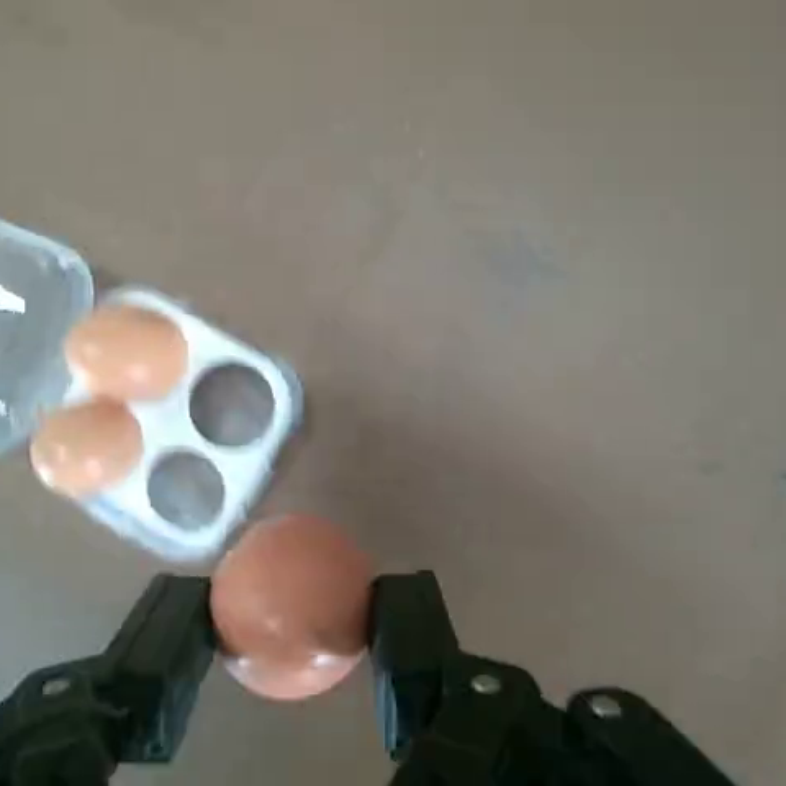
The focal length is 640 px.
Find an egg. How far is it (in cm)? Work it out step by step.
Location: (292, 601)
Edge pixels: (291, 516), (291, 698)
Apparent size = 698 - 516 = 182 px
Real size ≈ 3.6 cm
Depth = focal length · real size / apparent size = 640 · 3.6 / 182 = 12.7 cm
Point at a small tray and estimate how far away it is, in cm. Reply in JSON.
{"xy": [257, 429], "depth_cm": 30.9}
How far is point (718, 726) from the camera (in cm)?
29.4
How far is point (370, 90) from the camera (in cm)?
29.0
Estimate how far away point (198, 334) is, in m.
0.28
